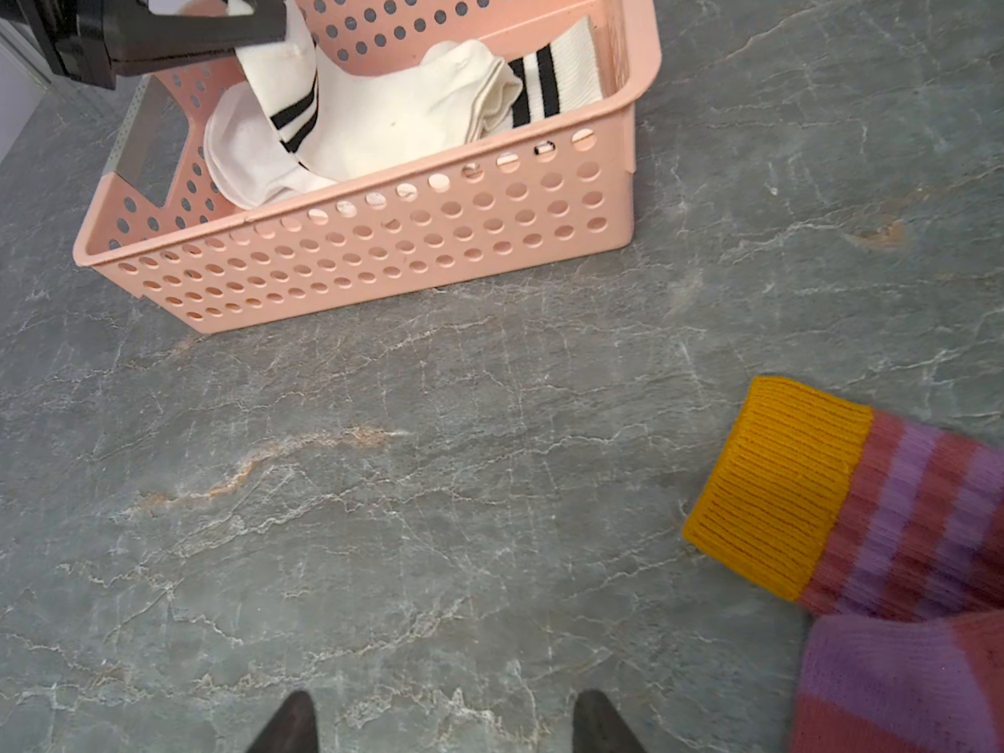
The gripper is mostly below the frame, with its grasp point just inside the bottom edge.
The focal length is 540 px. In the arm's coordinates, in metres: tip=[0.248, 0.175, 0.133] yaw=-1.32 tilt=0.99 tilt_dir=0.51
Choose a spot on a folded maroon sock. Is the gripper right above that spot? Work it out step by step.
Folded maroon sock: at (997, 702)
Where the gripper would land: (565, 724)
Error right in the image: about 0.119 m
Error up in the image: about 0.007 m
Image right, in the arm's axes = (cos(yaw), sin(yaw)) = (cos(-1.32), sin(-1.32)) = (0.248, -0.969)
Image up, in the arm's axes = (-sin(yaw), cos(yaw)) = (0.969, 0.248)
Move = error right * image right + error up * image up = 0.119 * (0.248, -0.969) + 0.007 * (0.969, 0.248) = (0.036, -0.114) m
New position = tip + move = (0.248, 0.175) + (0.036, -0.114) = (0.284, 0.061) m
Distance to move = sqrt(0.036^2 + (-0.114)^2) = 0.120 m
Lined up (within 0.02 m)? 0.120 >= 0.02, so no
